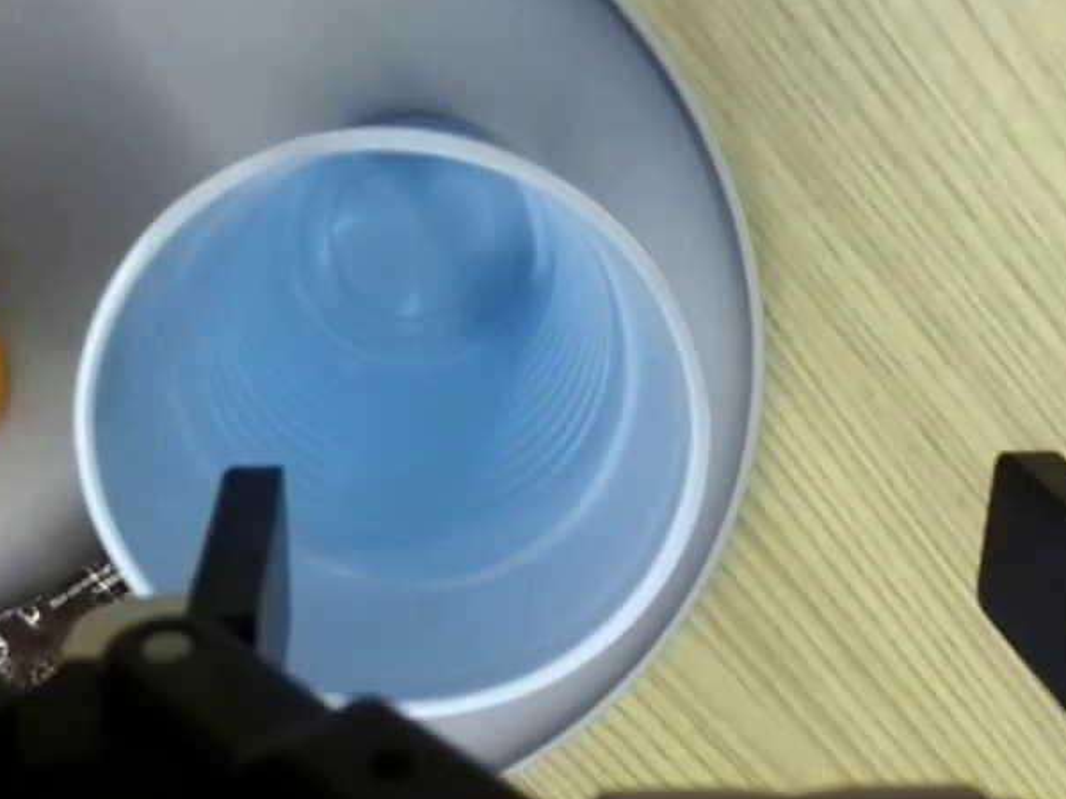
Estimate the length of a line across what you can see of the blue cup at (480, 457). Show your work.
Physical size ≈ 9.6 cm
Edge pixels: (123, 262), (674, 564)
Size in pixels = √((674 − 123)² + (564 − 262)²) = 628 px
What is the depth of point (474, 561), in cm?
23.5
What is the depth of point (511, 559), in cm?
23.2
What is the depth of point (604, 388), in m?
0.237
